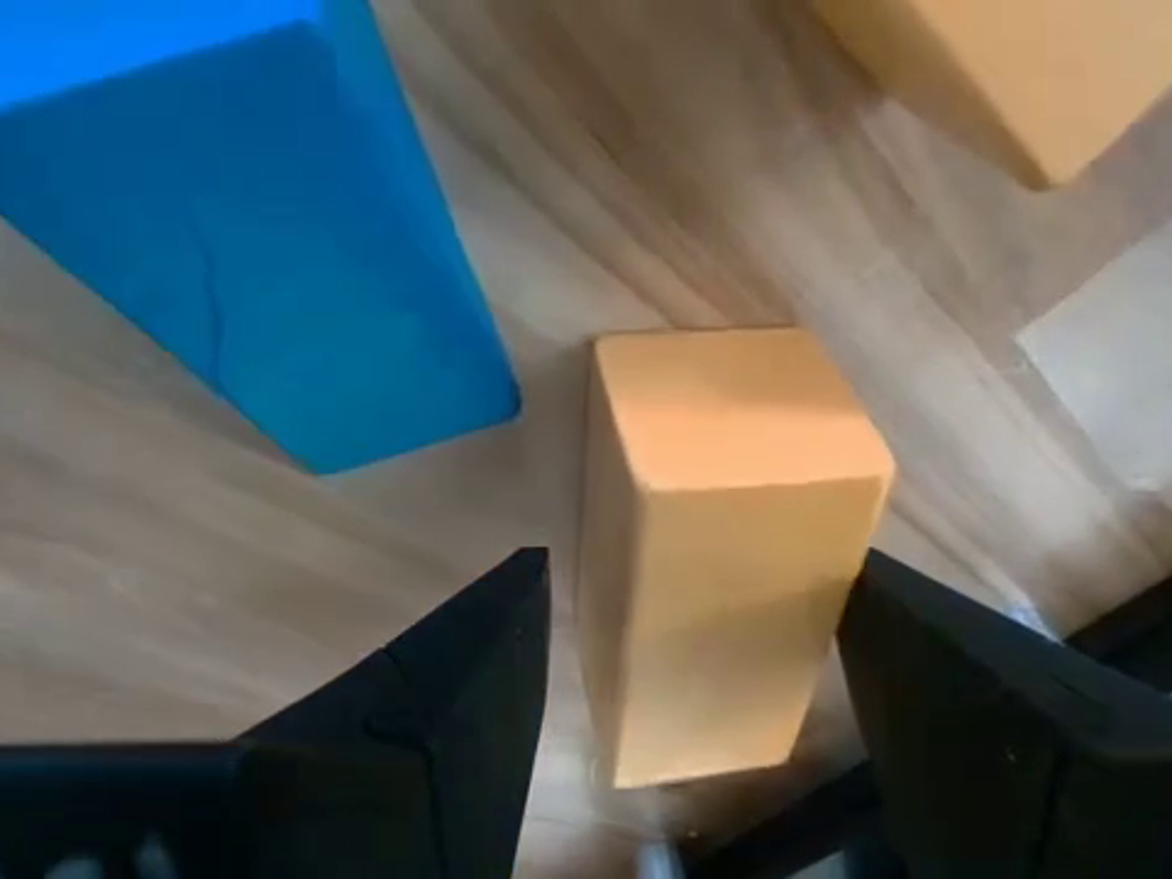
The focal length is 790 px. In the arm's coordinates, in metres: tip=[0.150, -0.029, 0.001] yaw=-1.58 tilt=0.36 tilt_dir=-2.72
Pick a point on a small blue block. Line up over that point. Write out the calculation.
Small blue block: at (179, 133)
Spot straight below the gripper: (698, 577)
Gap right in the image ≈ -0.045 m
Gap up in the image ≈ 0.065 m
Image right, in the arm's axes = (cos(yaw), sin(yaw)) = (cos(-1.58), sin(-1.58)) = (-0.009, -1.000)
Image up, in the arm's axes = (-sin(yaw), cos(yaw)) = (1.000, -0.009)
Move = gap right × image right + gap up × image up = -0.045 × (-0.009, -1.000) + 0.065 × (1.000, -0.009) = (0.065, 0.044) m
Target = tip + move = (0.150, -0.029) + (0.065, 0.044) = (0.215, 0.015) m
Length of the move = √(0.065² + 0.044²) = 0.078 m
Lined up before the move (within 0.02 m)? 0.078 ≥ 0.02, so no
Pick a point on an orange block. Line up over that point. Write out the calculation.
Orange block: at (738, 467)
Spot straight below the gripper: (698, 577)
Gap right in the image ≈ 0.000 m
Gap up in the image ≈ 0.028 m
Image right, in the arm's axes = (cos(yaw), sin(yaw)) = (cos(-1.58), sin(-1.58)) = (-0.009, -1.000)
Image up, in the arm's axes = (-sin(yaw), cos(yaw)) = (1.000, -0.009)
Move = gap right × image right + gap up × image up = 0.000 × (-0.009, -1.000) + 0.028 × (1.000, -0.009) = (0.028, 0.000) m
Target = tip + move = (0.150, -0.029) + (0.028, 0.000) = (0.178, -0.029) m
Length of the move = √(0.028² + 0.000²) = 0.028 m
Lined up before the move (within 0.02 m)? 0.028 ≥ 0.02, so no
